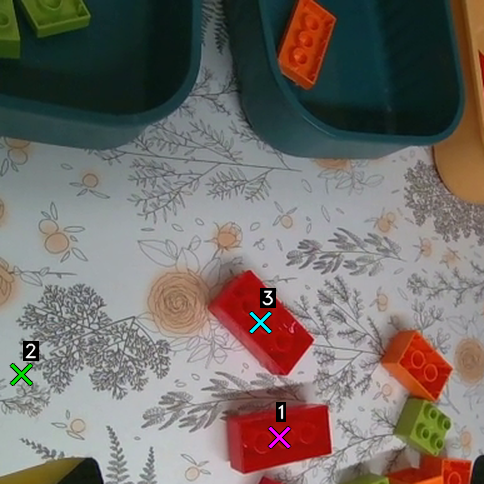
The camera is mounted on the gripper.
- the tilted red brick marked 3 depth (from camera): 11.9 inches.
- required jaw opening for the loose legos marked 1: 1.3 inches.
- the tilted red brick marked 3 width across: 1.4 inches.
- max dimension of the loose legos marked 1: 2.6 inches.
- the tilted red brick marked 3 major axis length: 2.6 inches.
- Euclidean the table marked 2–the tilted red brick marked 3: 5.3 inches.
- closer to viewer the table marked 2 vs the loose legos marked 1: The table.
